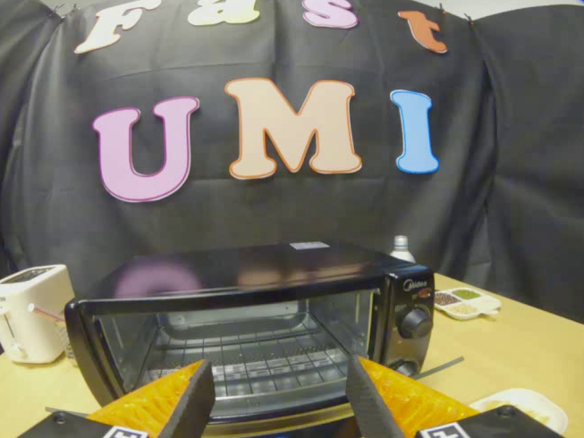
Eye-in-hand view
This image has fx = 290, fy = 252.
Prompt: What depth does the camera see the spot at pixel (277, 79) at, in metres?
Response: 0.718m.

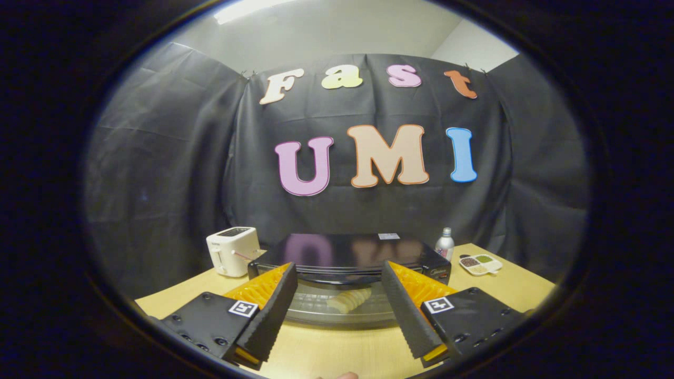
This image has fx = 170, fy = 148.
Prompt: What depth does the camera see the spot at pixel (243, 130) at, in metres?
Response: 0.841m.

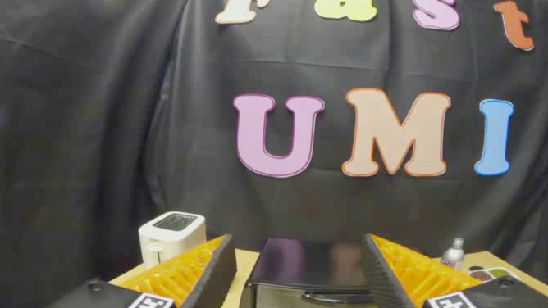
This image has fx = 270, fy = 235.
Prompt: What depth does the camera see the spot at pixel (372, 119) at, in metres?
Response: 0.787m.

